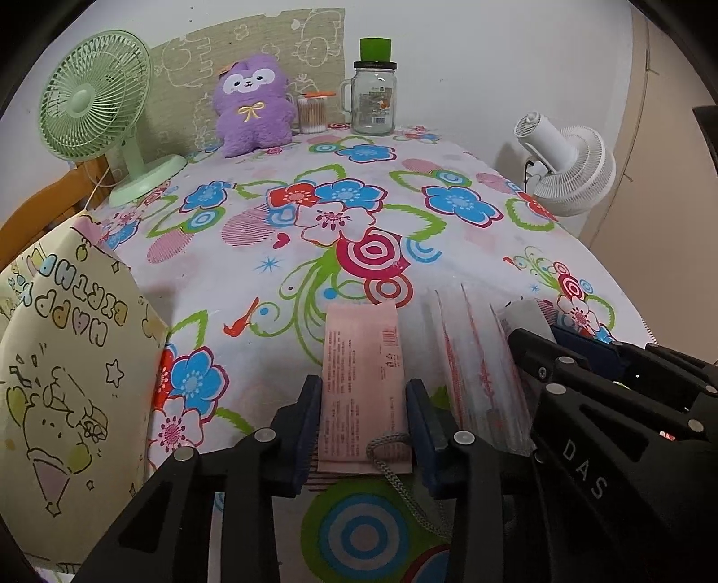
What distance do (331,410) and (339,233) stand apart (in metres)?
0.140

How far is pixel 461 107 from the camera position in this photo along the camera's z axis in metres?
0.504

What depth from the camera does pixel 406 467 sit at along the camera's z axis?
10.2 centimetres

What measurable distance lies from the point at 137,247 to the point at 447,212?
1.042 feet

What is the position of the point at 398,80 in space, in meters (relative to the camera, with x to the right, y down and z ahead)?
(0.079, -0.503, 0.433)

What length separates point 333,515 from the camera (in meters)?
0.091

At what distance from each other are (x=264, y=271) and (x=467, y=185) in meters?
0.242

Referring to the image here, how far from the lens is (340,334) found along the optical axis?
14.0cm

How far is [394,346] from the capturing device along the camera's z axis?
13.5 cm

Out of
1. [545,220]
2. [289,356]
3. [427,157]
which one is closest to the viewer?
[289,356]

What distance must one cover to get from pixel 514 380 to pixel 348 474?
8.9cm

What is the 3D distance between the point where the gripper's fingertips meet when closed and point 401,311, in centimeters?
5.2

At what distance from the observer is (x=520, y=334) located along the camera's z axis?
12.2 cm

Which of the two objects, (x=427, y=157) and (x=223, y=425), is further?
(x=427, y=157)

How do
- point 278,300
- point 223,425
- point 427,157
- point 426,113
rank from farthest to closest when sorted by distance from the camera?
point 426,113
point 427,157
point 278,300
point 223,425

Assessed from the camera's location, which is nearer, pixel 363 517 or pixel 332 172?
pixel 363 517

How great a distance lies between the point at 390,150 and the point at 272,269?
0.280 meters

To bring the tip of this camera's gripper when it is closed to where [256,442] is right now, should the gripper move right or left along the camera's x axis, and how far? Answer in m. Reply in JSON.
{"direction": "left", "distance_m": 0.032}

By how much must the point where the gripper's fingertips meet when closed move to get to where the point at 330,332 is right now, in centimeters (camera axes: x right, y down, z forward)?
(-1.6, -2.5, 1.0)

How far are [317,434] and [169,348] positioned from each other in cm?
11.1

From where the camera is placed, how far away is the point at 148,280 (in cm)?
18.1

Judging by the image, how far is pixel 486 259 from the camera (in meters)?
0.191

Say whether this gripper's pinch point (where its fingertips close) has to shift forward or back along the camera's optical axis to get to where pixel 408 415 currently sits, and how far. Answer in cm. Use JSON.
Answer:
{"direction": "back", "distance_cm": 2.2}

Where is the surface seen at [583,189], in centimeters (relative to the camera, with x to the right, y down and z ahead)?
(50.1, -28.1, 42.6)

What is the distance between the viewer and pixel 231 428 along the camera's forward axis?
0.114 meters

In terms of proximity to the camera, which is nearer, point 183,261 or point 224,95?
point 183,261

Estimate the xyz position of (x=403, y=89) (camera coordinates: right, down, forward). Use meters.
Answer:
(0.091, -0.491, 0.453)
